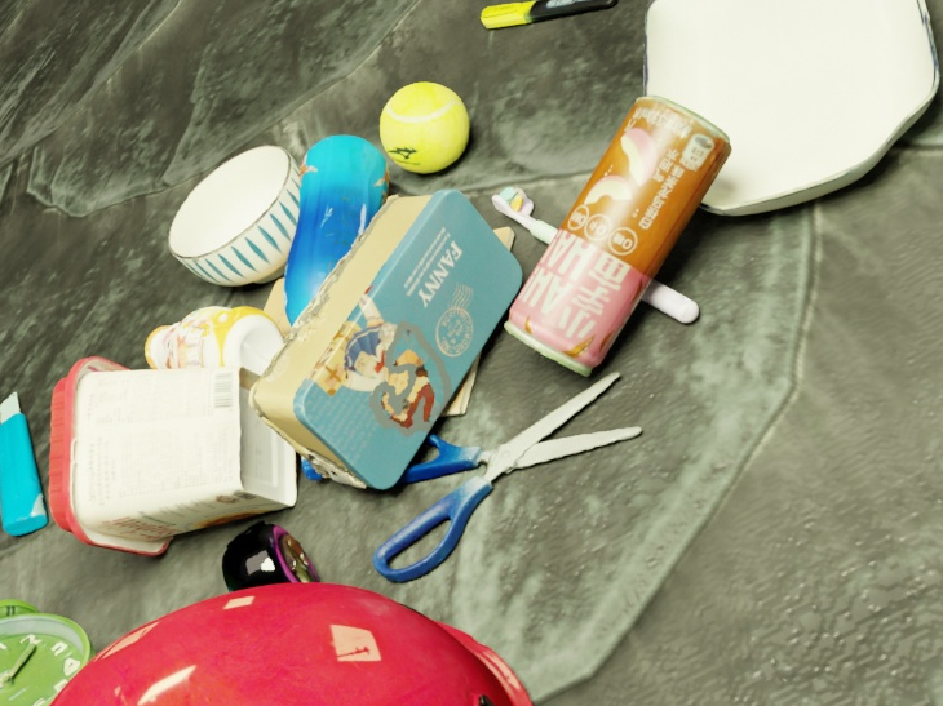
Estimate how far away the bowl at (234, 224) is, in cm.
90.8
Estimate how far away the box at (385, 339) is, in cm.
69.3
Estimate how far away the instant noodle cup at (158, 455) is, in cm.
73.1
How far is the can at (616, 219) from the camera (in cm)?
64.0
